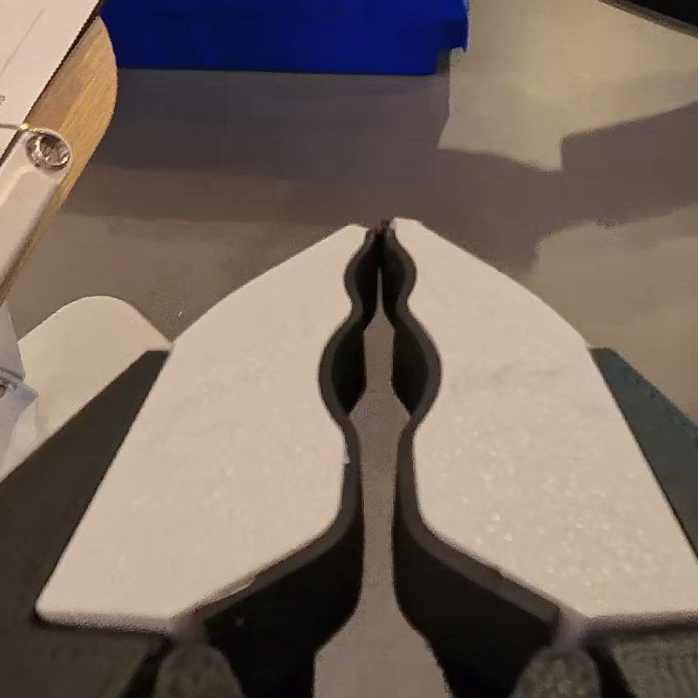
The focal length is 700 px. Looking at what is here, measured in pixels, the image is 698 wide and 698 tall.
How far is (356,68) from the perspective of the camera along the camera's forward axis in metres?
0.44

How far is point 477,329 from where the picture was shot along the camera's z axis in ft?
0.32

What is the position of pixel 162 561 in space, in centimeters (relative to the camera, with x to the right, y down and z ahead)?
(-1.8, 2.0, 7.1)

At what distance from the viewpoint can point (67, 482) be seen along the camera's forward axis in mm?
79

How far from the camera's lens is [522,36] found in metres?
0.45

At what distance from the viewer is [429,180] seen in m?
0.41

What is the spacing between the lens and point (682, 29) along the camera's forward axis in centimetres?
44.5

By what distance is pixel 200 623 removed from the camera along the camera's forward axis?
0.216 feet

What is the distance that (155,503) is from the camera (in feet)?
0.25

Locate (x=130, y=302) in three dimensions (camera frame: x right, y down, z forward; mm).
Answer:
(-117, -28, 385)

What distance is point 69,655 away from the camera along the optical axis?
0.06 m
